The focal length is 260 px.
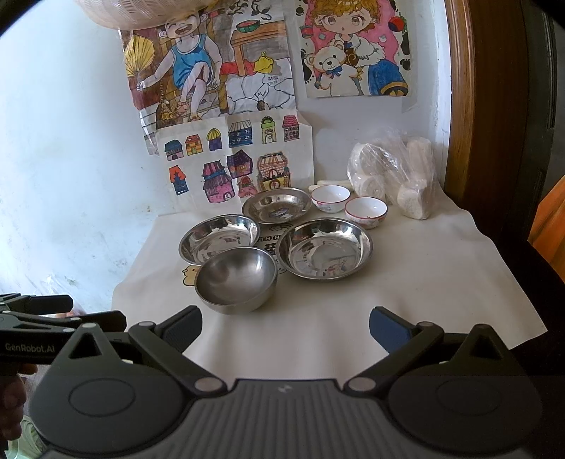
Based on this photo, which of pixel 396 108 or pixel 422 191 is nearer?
pixel 422 191

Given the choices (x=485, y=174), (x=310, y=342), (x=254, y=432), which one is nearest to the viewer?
(x=254, y=432)

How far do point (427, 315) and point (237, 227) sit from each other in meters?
0.406

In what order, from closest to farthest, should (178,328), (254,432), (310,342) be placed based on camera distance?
(254,432), (178,328), (310,342)

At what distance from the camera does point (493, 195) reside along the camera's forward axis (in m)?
0.517

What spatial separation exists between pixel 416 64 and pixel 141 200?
2.650 feet

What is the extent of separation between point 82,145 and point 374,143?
0.756 metres

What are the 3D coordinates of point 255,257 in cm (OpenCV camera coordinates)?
(-4.8, 1.9, 41.6)

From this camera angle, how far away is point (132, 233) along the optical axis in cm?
70.7

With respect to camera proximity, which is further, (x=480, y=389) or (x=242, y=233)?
(x=242, y=233)

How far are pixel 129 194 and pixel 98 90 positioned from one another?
1.024ft

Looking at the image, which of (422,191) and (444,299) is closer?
(444,299)

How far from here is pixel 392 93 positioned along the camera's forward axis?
0.512m

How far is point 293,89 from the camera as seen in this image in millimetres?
508

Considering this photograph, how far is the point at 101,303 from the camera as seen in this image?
0.901 metres

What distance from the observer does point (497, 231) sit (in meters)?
0.582

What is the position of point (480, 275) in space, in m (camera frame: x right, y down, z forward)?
(0.340, 0.052, 0.360)

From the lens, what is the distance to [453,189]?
55.5 cm

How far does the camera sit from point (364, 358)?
299 mm

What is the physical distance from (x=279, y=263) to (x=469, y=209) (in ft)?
1.643

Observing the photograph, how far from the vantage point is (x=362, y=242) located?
0.450 metres

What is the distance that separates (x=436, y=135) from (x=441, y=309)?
1.598ft

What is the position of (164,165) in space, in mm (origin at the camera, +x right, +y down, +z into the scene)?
(-308, -206, 592)
